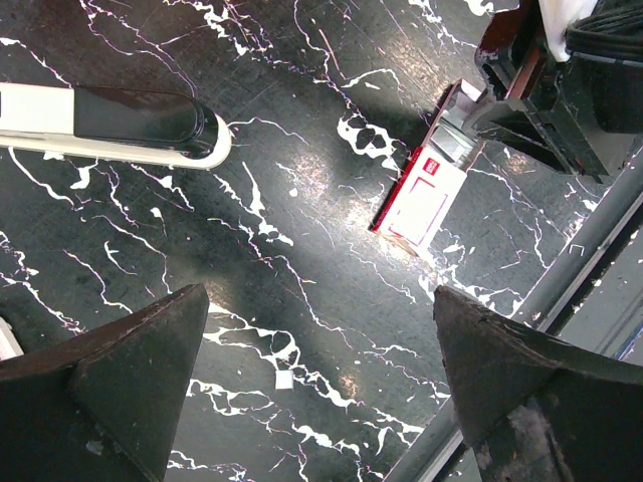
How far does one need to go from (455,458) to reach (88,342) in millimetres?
323

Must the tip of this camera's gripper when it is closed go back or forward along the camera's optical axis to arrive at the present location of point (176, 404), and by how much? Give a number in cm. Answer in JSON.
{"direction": "back", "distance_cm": 2.8}

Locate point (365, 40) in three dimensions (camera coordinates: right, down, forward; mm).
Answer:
(29, -139, 264)

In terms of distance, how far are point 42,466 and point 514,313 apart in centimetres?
32.2

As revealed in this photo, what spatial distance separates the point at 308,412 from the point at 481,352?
214 millimetres

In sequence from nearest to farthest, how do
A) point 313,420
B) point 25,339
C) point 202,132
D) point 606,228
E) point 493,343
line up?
point 493,343, point 202,132, point 25,339, point 313,420, point 606,228

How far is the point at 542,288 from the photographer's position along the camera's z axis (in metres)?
0.322

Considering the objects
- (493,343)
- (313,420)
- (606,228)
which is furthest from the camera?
(606,228)

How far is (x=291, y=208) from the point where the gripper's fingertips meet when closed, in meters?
0.129

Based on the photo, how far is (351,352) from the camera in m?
0.289

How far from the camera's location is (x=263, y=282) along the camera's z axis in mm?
271

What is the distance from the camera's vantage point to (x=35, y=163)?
0.237m

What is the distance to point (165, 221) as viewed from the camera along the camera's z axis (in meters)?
0.255

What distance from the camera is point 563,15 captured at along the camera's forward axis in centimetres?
13.4

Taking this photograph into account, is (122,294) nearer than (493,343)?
No

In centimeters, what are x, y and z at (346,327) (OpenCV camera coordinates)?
(1.7, 6.1, 28.6)

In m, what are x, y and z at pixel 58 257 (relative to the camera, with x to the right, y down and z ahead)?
(-0.167, 0.008, 0.246)

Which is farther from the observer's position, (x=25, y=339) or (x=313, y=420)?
(x=313, y=420)

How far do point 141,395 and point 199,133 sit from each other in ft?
0.446

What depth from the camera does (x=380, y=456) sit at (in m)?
0.304

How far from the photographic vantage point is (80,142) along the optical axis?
22.8cm

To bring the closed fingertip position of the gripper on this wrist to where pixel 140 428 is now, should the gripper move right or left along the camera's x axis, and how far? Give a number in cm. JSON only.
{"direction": "left", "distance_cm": 4.4}

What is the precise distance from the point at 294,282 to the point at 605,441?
0.224 meters

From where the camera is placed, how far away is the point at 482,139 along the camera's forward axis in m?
0.260

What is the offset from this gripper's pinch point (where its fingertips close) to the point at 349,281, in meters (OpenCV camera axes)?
(0.021, 0.007, 0.133)

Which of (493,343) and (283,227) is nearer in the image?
(493,343)

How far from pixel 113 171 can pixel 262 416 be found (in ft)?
0.644
